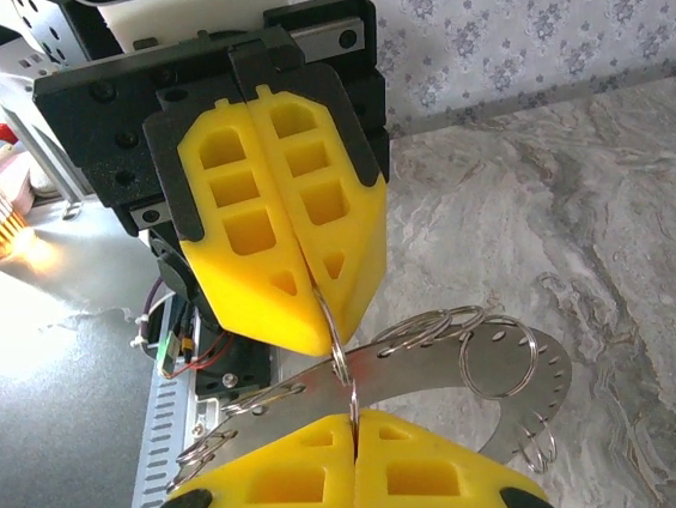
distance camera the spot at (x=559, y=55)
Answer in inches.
27.1 in.
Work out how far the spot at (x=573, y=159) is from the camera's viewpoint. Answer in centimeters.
57.7 cm.
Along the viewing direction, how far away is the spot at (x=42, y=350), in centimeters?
51.2 cm.
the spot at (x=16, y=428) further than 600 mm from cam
No.
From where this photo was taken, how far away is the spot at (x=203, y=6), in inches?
5.6 in.
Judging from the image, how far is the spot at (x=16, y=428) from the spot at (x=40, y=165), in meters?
0.387 m.
